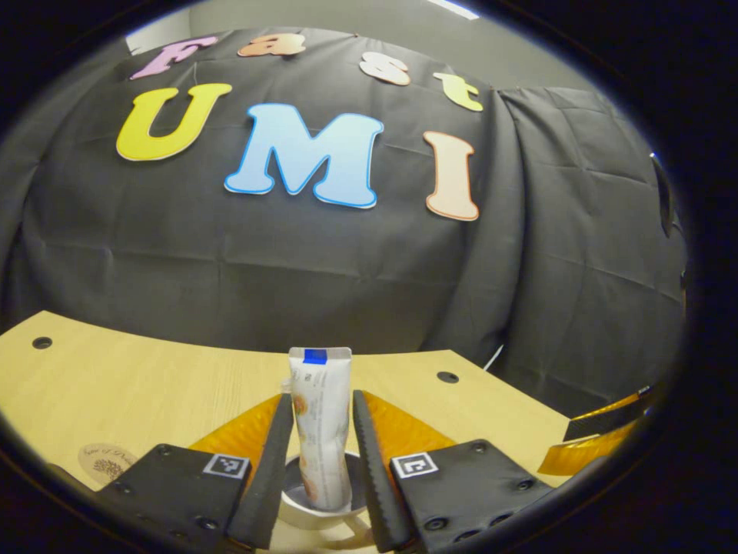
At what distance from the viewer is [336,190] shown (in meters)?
0.650

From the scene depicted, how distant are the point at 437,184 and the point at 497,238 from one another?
11.60 inches

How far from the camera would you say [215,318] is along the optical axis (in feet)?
1.859

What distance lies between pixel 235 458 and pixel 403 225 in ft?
2.421

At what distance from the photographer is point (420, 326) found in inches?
32.37

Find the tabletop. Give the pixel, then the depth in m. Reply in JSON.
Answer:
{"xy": [139, 385], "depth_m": 0.223}

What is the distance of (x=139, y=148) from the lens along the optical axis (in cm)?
38.5

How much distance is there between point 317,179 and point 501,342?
89.9cm

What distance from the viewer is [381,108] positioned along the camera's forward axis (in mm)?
671

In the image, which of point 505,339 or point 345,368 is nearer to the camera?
point 345,368

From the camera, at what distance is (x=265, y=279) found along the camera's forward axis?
0.612m

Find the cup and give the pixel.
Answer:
(321, 518)

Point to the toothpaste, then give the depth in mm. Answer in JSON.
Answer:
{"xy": [321, 431], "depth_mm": 106}

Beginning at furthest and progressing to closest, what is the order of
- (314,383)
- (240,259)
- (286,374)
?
(240,259) > (286,374) > (314,383)

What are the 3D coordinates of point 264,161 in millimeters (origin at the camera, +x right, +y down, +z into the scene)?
(-271, -369, 566)

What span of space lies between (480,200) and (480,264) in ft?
0.851

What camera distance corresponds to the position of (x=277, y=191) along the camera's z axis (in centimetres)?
59.1

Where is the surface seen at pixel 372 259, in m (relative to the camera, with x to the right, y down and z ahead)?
(0.011, -0.057, 0.716)

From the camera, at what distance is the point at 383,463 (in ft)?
0.223

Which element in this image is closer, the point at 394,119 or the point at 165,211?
the point at 165,211
